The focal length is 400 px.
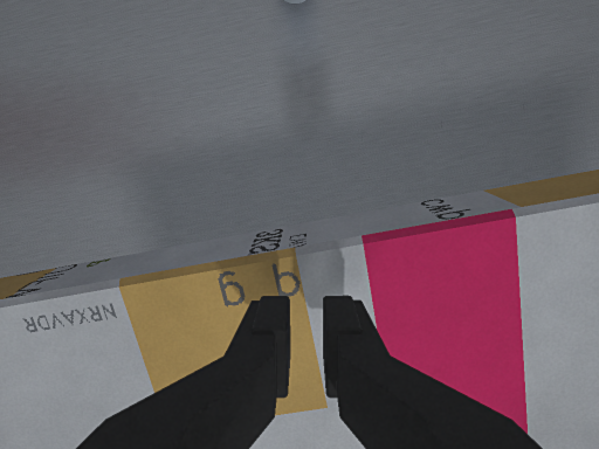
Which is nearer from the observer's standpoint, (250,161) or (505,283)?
(505,283)

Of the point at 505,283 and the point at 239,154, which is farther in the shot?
the point at 239,154

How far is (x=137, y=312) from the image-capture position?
0.12m

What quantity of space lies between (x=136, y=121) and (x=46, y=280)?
0.85 m

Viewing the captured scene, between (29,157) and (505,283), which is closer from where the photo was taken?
(505,283)

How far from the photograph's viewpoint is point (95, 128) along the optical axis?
2.967 feet

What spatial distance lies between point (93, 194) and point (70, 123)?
0.17 meters

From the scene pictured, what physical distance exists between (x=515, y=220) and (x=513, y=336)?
0.04m

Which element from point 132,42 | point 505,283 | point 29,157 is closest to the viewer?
point 505,283

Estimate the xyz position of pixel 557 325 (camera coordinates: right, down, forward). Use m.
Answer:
(0.078, 0.030, 0.120)

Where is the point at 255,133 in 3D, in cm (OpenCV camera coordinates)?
(-9.9, -20.4, 90.0)

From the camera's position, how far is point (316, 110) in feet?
2.90

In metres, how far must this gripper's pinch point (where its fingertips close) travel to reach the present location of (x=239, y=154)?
0.84

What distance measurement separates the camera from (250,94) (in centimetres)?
87.8

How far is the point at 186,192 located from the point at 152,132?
0.15m

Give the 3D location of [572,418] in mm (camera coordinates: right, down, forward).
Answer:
(88, 62, 129)

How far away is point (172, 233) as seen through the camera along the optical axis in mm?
966

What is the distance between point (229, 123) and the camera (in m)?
0.90

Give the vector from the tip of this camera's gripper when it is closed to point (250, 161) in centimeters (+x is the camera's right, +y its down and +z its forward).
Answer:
(-11.3, -17.0, 81.0)

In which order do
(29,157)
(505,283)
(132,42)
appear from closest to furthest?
(505,283), (132,42), (29,157)

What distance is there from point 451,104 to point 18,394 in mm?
912

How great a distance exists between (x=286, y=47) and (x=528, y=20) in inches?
19.83

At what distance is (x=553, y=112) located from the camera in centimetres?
87.4

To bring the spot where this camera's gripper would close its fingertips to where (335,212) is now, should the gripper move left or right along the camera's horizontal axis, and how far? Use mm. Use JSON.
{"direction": "right", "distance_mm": 82}

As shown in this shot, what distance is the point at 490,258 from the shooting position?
0.12 metres

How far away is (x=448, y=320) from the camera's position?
121mm
